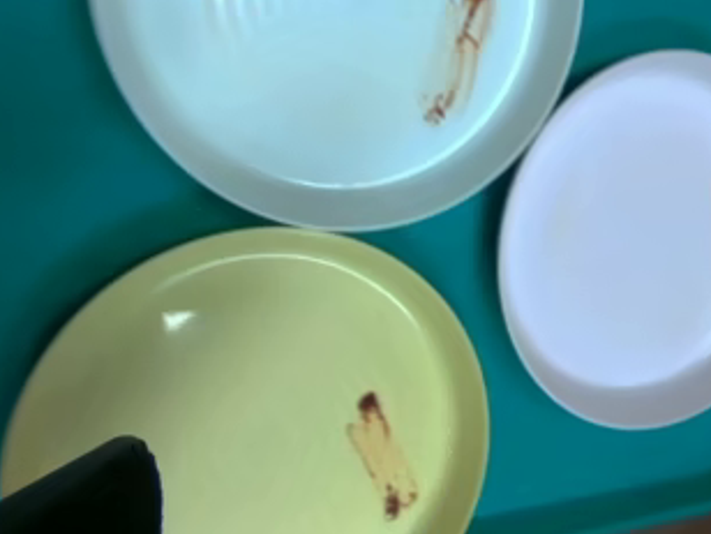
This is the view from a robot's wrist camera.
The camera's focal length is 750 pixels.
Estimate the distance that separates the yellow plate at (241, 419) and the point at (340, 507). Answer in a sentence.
Measured point to point, the yellow plate at (241, 419) and the point at (340, 507) are 6.2 cm apart.
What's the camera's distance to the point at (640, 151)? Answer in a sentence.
Along the camera's viewing axis, the point at (640, 151) is 34.9 cm out.
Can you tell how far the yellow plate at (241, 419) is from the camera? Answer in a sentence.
Along the camera's viewing axis, the yellow plate at (241, 419) is 32.7 cm out.
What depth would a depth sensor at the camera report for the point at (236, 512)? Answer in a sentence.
The distance from the camera to the point at (236, 512) is 33.5 cm.
